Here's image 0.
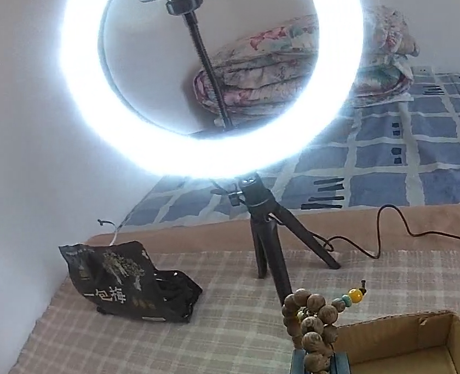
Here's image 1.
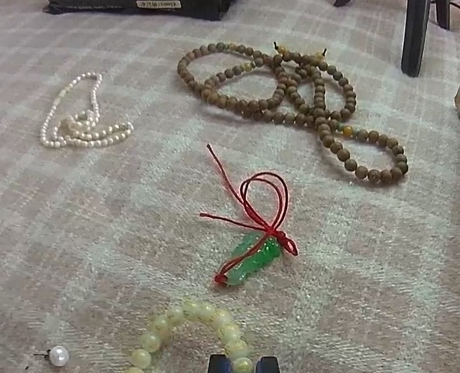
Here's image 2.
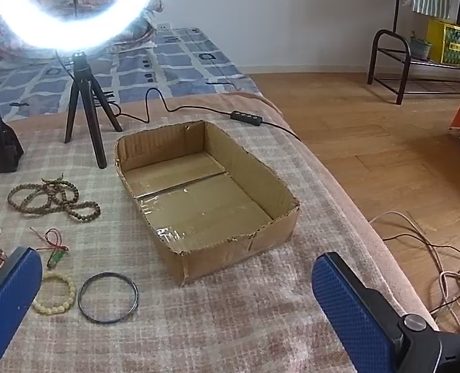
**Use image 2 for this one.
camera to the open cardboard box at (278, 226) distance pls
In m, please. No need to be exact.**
0.37 meters

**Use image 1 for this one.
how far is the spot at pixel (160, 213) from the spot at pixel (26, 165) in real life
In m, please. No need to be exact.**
0.10 meters

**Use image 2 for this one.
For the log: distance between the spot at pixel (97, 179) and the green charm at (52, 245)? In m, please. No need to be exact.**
0.16 meters

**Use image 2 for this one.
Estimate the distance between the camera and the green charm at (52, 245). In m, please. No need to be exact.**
0.38 meters

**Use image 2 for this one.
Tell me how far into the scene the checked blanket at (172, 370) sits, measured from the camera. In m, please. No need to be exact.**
0.28 meters

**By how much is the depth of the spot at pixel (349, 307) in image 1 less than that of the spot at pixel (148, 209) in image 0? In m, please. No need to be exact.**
0.76 meters

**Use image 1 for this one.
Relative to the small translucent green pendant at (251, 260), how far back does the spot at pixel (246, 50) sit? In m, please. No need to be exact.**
0.11 meters

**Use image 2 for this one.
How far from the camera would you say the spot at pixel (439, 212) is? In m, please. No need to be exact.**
0.96 meters

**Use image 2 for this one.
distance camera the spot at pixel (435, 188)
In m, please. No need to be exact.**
1.07 meters

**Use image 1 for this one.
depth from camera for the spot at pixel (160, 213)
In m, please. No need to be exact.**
0.19 meters

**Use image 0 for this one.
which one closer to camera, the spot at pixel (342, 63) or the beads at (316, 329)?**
The beads at (316, 329)

